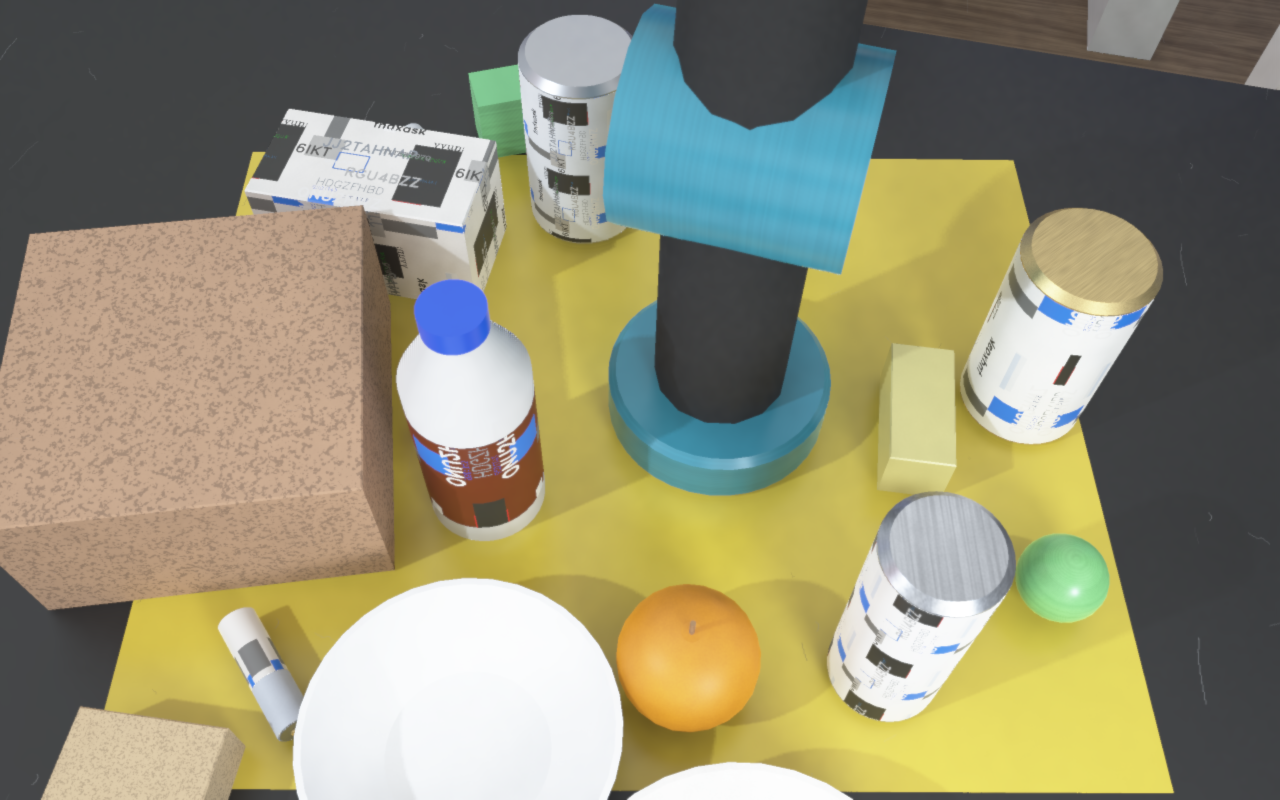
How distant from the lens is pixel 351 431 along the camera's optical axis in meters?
0.51

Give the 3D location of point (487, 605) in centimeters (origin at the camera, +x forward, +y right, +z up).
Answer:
(52.6, -7.1, -9.6)

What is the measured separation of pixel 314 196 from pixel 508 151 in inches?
6.17

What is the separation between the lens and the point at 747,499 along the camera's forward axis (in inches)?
23.23

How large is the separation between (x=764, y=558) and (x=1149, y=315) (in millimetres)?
285

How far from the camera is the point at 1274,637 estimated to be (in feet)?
1.81

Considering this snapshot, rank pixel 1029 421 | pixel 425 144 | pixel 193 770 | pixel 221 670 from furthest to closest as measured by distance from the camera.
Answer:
pixel 425 144 → pixel 1029 421 → pixel 221 670 → pixel 193 770

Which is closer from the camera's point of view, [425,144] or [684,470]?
[684,470]

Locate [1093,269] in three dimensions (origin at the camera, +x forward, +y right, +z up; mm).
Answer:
(521, 210, 60)

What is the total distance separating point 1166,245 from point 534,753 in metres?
0.49

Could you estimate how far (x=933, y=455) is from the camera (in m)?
0.57

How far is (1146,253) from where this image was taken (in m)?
0.53

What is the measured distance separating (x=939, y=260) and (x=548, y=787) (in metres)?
0.39

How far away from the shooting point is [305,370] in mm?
528

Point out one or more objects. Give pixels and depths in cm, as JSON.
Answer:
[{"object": "block", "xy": [916, 420], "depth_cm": 57.8}, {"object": "can", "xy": [1058, 323], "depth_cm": 52.4}]

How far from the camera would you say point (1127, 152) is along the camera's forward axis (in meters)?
0.74

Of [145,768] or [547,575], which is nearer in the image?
[145,768]

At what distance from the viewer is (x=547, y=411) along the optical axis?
0.62 meters
